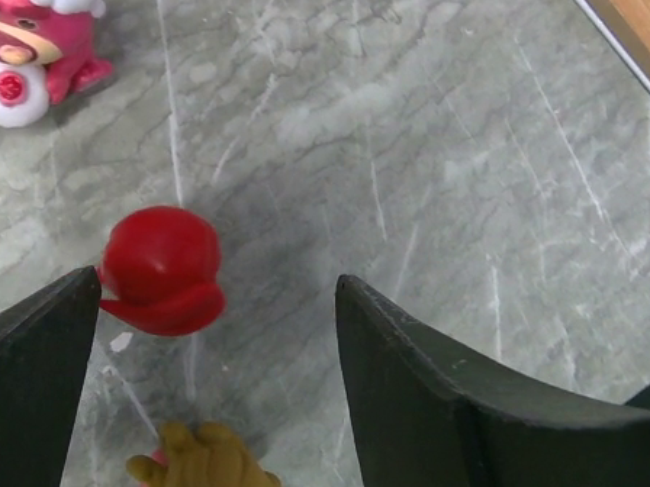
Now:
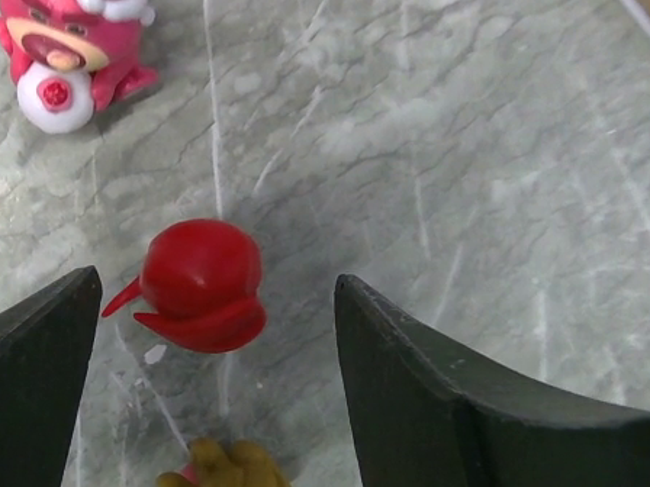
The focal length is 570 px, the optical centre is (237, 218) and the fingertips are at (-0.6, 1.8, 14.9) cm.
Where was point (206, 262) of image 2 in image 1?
[167, 250]
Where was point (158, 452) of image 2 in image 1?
[128, 437]
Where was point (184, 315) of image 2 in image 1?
[147, 301]
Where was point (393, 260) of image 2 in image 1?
[352, 241]
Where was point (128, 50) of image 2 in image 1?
[80, 42]
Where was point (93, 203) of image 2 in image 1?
[54, 195]
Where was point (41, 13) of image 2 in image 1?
out of view
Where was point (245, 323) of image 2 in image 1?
[206, 306]
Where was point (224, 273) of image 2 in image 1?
[184, 259]
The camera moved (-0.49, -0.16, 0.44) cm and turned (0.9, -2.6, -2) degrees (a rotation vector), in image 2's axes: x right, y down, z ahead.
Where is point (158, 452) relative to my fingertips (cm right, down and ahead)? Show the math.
In image 1: (128, 437)
Lens distortion: small
Without the rotation = (128, 437) rotated by (-0.9, 2.6, 2) degrees = (146, 442)
Shift in x = 146 - 158 = -12 px
Pixels from centre = 146 - 237 = -91 px
Depth = (focal length · move right - pixels from centre · move ahead) / shift = (570 · (-0.49) - (-91) · 0.44) / (-12) = (-279.3 - (-40.04)) / (-12) = -239.26 / (-12) = 19.9 cm
Right of the camera = (x - centre x) · depth / focal length = (158 - 237) · 19.9 / 570 = -2.8 cm
Down from the camera = (y - centre y) · depth / focal length = (452 - 218) · 19.9 / 570 = 8.2 cm
Offset = (right, down, depth) - fingertips = (-2.8, 8.2, 19.9) - (-0.6, 1.8, 14.9) = (-2.2, 6.4, 5.0) cm
Would closing now pinch that exact spot? no
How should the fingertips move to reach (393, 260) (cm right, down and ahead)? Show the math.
In image 1: (352, 241)
Lens distortion: small, but there's too little parallax to triangulate reliably
Depth by eye ≈ 21.0 cm
Right of the camera = (x - centre x) · depth / focal length = (393 - 237) · 21.0 / 570 = 5.7 cm
Down from the camera = (y - centre y) · depth / focal length = (260 - 218) · 21.0 / 570 = 1.5 cm
Offset = (right, down, depth) - fingertips = (5.7, 1.5, 21.0) - (-0.6, 1.8, 14.9) = (6.3, -0.3, 6.1) cm
Would closing now pinch that exact spot? no
